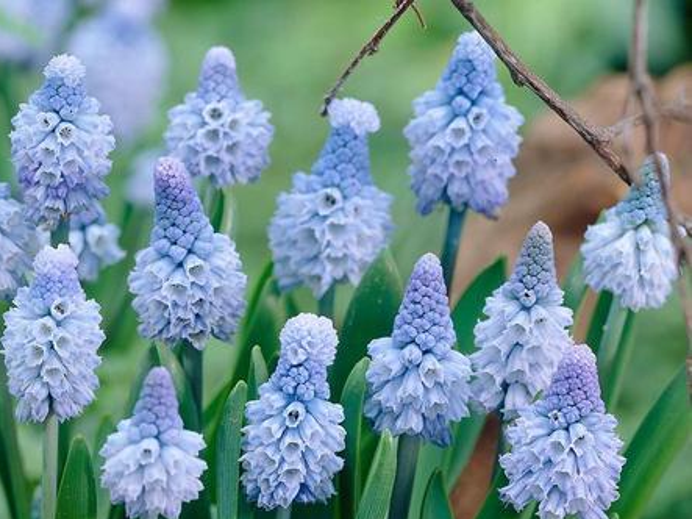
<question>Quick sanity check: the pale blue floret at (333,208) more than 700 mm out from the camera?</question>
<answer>Nope</answer>
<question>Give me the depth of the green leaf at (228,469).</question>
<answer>~465 mm</answer>
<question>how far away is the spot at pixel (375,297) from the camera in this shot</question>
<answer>~505 mm</answer>
